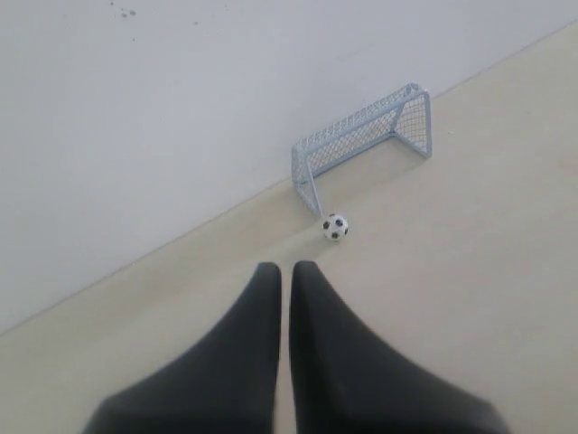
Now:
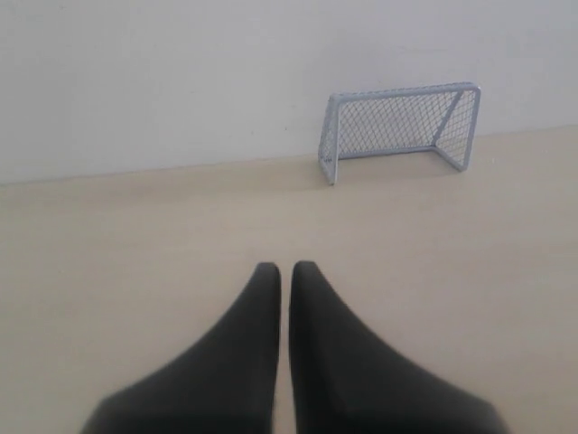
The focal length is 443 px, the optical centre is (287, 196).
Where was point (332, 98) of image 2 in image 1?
[295, 149]
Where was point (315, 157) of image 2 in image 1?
[290, 183]
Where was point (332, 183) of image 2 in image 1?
[319, 217]
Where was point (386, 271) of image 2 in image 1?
[403, 318]
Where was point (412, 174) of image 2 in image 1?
[385, 177]
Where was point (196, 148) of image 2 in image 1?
[178, 221]
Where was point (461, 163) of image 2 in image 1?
[424, 149]
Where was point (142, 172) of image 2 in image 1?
[136, 261]
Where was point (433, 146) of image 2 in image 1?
[392, 133]
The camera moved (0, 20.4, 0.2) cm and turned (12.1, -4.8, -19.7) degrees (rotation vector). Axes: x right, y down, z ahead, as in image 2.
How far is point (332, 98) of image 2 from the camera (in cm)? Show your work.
In image 1: (295, 149)
Lens distortion: small
Corrected for the turn = (295, 149) rotated by (-12.1, 4.8, 19.7) degrees = (331, 253)
Shift in y = 253 − 98 = 155 px
Pixels from centre = 253 − 196 = 57 px
Depth = (focal length × move down − pixels from centre × move ahead) / shift = (443 × 20.4 − 57 × 0.2) / 155 = (9037.2 − 11.4) / 155 = 9025.8 / 155 = 58.2 cm
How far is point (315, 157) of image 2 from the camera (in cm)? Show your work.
In image 1: (290, 183)
Lens distortion: small
Corrected for the turn = (290, 183) rotated by (-12.1, 4.8, 19.7) degrees = (315, 284)
Shift in y = 284 − 157 = 127 px
Pixels from centre = 284 − 196 = 88 px
Depth = (focal length × move down − pixels from centre × move ahead) / shift = (443 × 20.4 − 88 × 0.2) / 127 = (9037.2 − 17.6) / 127 = 9019.6 / 127 = 71.0 cm
